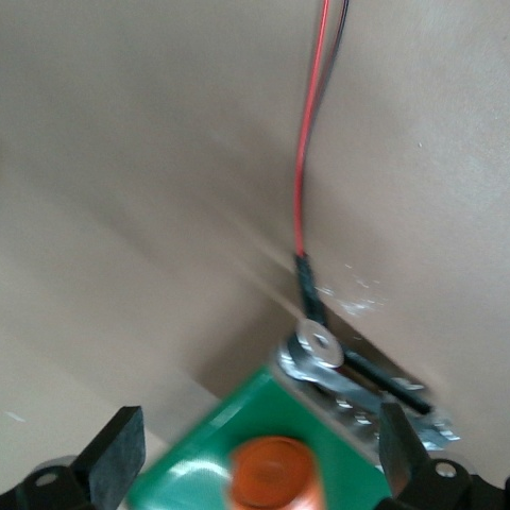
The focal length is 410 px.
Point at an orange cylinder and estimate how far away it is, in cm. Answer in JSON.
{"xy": [275, 473], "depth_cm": 22.8}
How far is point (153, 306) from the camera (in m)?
0.29
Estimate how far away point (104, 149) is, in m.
0.25
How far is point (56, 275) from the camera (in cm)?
28.9
